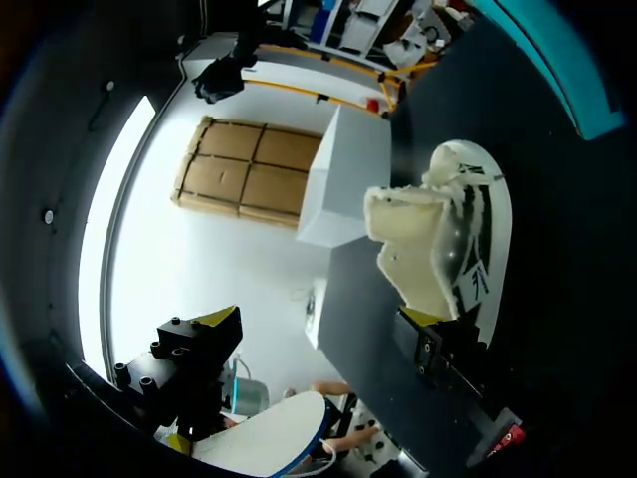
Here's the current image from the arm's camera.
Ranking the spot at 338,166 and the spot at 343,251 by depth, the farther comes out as the spot at 343,251.
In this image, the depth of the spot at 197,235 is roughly 1.449 metres.
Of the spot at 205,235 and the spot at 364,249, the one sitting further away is the spot at 205,235.
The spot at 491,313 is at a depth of 0.131 metres.
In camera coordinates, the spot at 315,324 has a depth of 1.277 metres.
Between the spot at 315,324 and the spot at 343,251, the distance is 0.822 metres.
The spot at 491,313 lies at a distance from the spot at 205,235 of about 1.684 metres.
